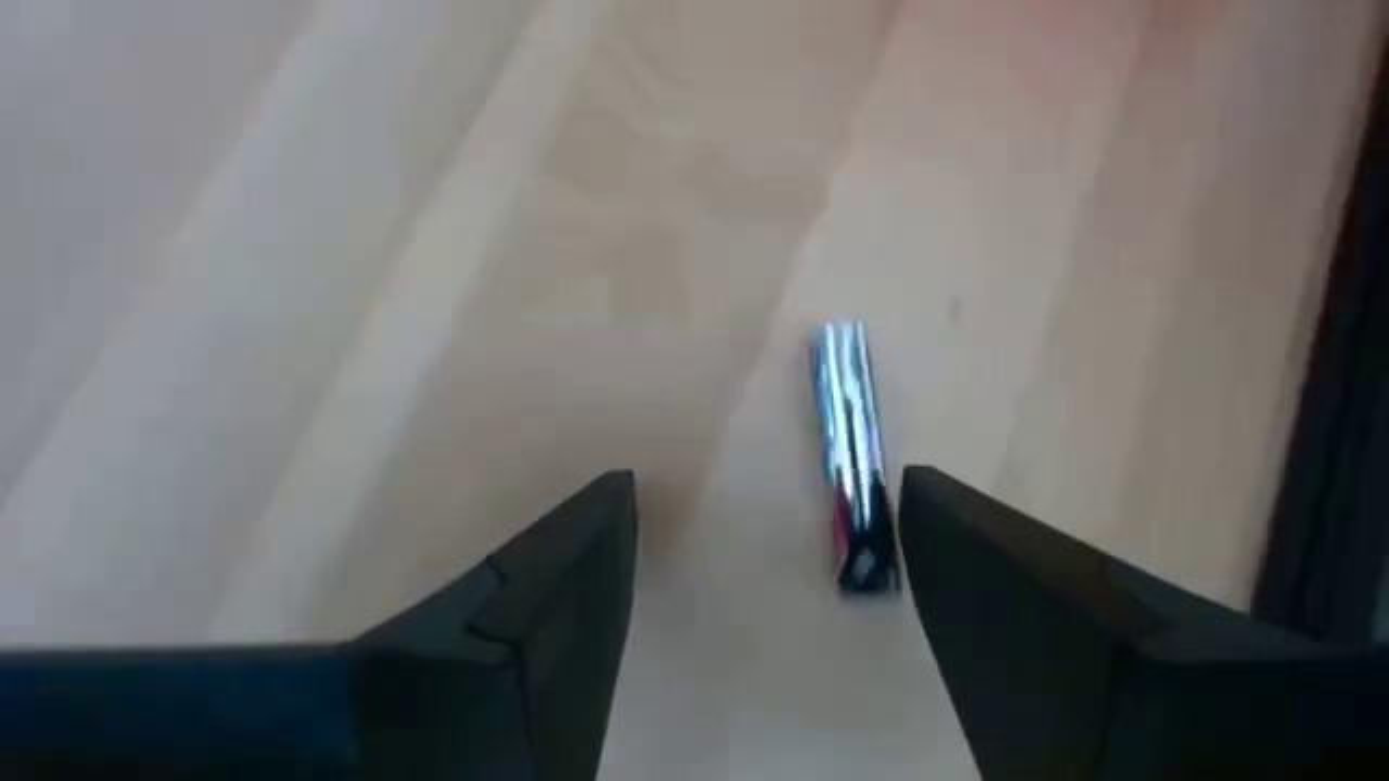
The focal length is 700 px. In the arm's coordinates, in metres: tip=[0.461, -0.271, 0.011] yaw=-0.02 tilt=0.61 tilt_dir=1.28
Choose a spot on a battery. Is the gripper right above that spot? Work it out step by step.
Battery: pixel (849, 452)
Spot straight below the gripper: (744, 510)
Offset right in the picture ≈ 0.017 m
Offset up in the picture ≈ 0.009 m
Picture right, in the arm's axes = (cos(yaw), sin(yaw)) = (cos(-0.02), sin(-0.02)) = (1.000, -0.020)
Picture up, in the arm's axes = (-sin(yaw), cos(yaw)) = (0.020, 1.000)
Move = offset right · picture right + offset up · picture up = 0.017 · (1.000, -0.020) + 0.009 · (0.020, 1.000) = (0.017, 0.009) m
Goal = tip + move = (0.461, -0.271) + (0.017, 0.009) = (0.478, -0.262) m
Distance to move = √(0.017² + 0.009²) = 0.019 m
Lined up (within 0.02 m)? 0.019 < 0.02, so yes
